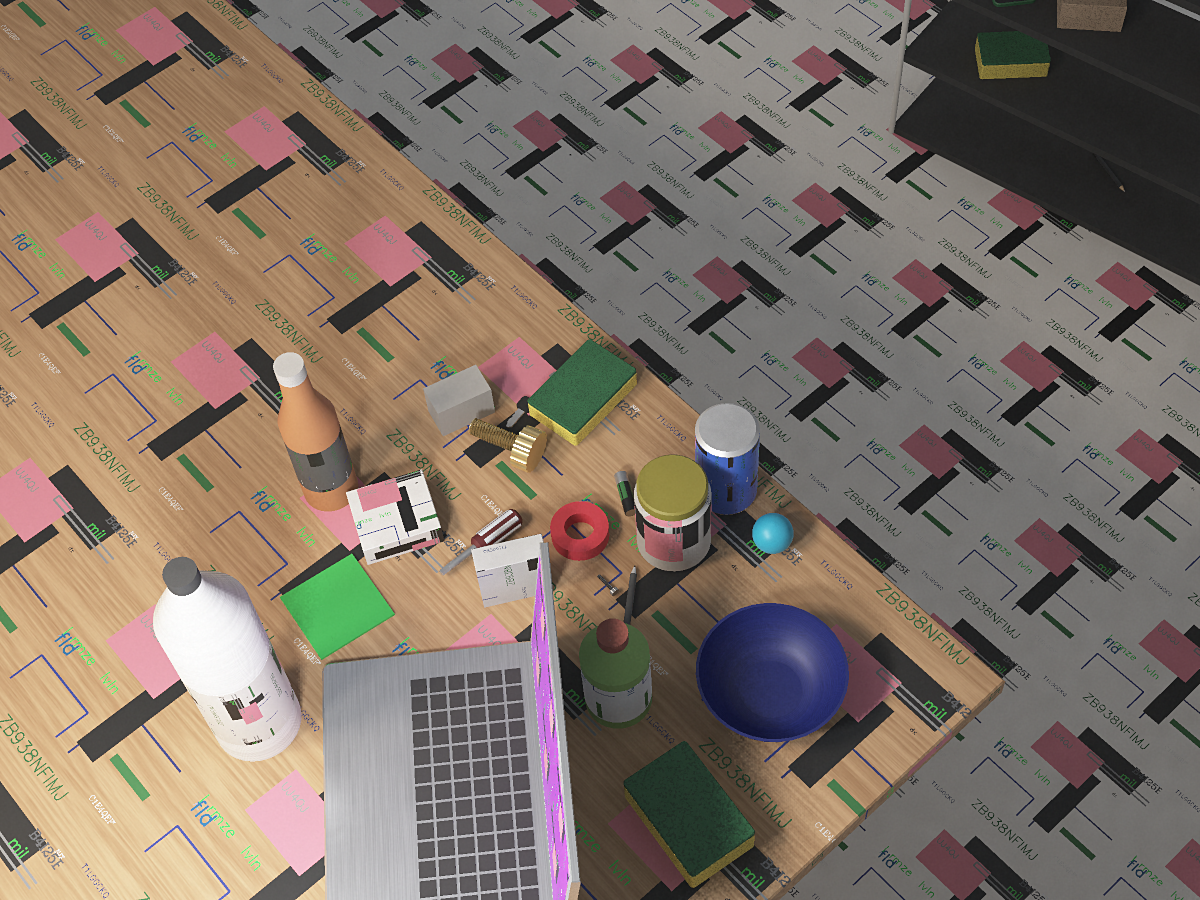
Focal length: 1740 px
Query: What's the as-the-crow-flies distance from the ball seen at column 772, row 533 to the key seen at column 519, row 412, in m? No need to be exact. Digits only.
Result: 0.3
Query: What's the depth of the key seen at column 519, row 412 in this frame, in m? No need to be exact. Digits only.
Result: 1.9
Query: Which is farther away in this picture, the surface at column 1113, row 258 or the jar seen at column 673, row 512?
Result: surface at column 1113, row 258
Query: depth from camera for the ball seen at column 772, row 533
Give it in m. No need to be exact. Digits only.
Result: 1.8
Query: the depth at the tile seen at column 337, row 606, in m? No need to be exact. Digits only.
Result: 1.8
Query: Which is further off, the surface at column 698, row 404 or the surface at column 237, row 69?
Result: surface at column 698, row 404
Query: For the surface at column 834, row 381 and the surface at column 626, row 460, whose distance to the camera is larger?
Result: surface at column 834, row 381
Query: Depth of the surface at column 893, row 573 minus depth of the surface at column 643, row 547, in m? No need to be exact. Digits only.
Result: 0.9
